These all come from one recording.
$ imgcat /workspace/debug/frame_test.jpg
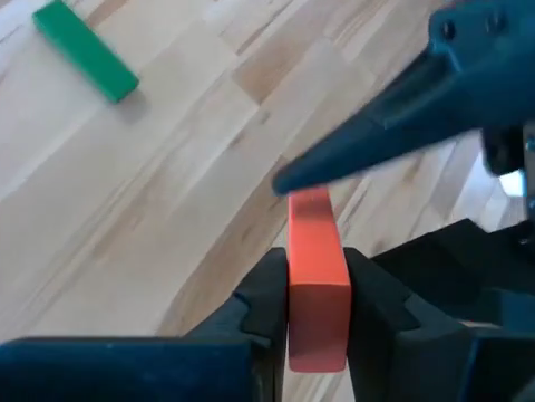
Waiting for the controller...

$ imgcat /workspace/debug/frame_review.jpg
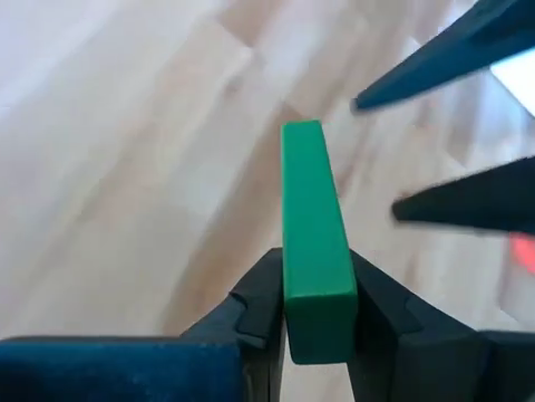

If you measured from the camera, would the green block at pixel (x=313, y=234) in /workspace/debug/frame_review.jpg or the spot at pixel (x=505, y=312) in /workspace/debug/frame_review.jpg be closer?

The green block at pixel (x=313, y=234) in /workspace/debug/frame_review.jpg

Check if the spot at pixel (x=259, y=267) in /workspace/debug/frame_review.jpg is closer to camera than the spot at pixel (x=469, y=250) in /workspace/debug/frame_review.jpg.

Yes

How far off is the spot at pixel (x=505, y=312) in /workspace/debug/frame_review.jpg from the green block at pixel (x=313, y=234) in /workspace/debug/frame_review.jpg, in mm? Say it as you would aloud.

Four hundred two millimetres

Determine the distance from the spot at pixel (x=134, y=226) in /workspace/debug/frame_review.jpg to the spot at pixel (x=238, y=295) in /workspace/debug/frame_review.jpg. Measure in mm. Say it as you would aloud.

One hundred seventy-four millimetres

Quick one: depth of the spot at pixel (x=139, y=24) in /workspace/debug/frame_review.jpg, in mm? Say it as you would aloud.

Two hundred sixty millimetres

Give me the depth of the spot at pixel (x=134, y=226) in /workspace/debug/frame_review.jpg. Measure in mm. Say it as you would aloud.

Two hundred twenty-nine millimetres

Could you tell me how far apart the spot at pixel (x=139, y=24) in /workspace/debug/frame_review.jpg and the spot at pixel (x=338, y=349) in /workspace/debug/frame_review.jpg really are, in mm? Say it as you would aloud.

Two hundred sixty-three millimetres

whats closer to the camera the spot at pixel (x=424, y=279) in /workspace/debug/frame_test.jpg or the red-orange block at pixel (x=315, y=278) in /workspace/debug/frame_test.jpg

The red-orange block at pixel (x=315, y=278) in /workspace/debug/frame_test.jpg

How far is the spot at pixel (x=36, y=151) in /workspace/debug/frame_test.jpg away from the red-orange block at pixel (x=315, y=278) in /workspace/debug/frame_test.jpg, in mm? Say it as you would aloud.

Two hundred fifty-three millimetres

